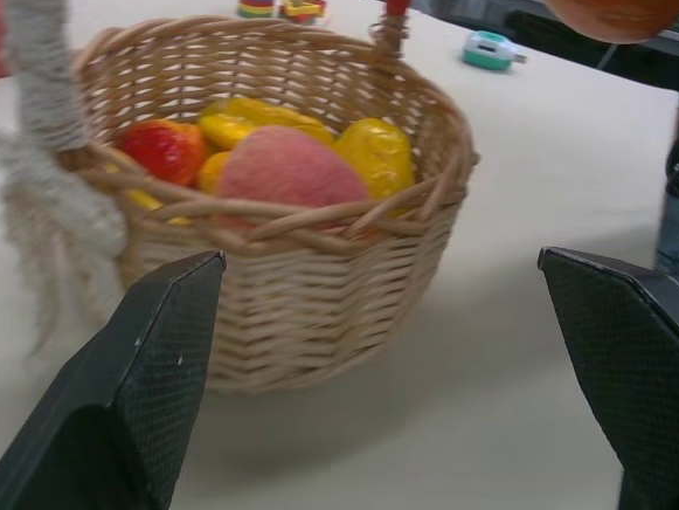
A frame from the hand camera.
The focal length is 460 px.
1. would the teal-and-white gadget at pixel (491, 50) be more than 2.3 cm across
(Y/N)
Y.
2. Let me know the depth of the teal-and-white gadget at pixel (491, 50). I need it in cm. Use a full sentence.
Relative to the camera, the teal-and-white gadget at pixel (491, 50) sits at a depth of 61 cm.
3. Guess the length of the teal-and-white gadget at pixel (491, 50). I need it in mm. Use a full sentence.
Along its longest axis, the teal-and-white gadget at pixel (491, 50) measures 88 mm.
